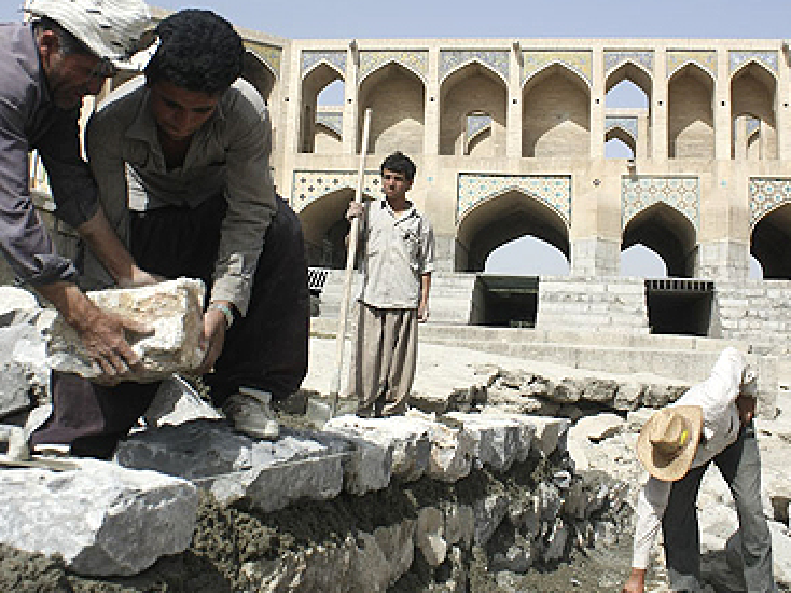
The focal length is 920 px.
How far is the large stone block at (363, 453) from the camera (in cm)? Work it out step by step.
Edge pixels: (347, 415), (375, 492)
Actual size ≈ 24.5 cm
Size in the image = sqrt((375 - 347)^2 + (492 - 415)^2) = 82 px
Distance = focal length * actual size / size in the image = 920 * 24.5 / 82 = 274.9 cm
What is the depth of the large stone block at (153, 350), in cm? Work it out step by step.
Edge pixels: (48, 345), (203, 324)
Actual size ≈ 35.2 cm
Size in the image = sqrt((203 - 48)^2 + (345 - 324)^2) = 156 px
Distance = focal length * actual size / size in the image = 920 * 35.2 / 156 = 207.6 cm
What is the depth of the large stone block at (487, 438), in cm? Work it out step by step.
Edge pixels: (449, 416), (525, 426)
Actual size ≈ 33.5 cm
Size in the image = sqrt((525 - 449)^2 + (426 - 416)^2) = 77 px
Distance = focal length * actual size / size in the image = 920 * 33.5 / 77 = 400.3 cm
